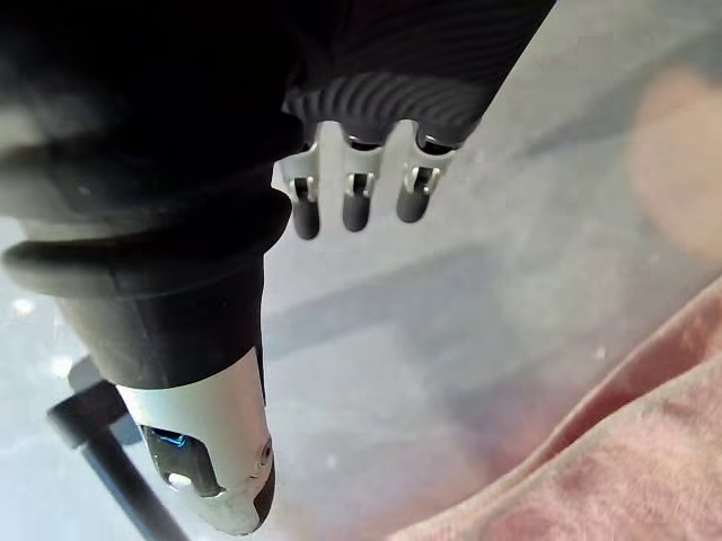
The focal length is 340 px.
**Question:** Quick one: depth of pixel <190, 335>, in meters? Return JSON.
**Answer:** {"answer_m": 0.064}

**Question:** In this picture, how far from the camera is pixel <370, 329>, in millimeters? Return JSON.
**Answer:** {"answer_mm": 245}

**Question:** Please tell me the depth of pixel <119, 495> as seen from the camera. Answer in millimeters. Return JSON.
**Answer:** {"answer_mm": 202}

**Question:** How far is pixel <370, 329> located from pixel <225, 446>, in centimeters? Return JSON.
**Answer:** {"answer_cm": 16.6}

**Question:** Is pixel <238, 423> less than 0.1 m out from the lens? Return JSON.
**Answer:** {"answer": true}

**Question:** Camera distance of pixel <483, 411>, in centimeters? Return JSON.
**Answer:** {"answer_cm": 24.7}

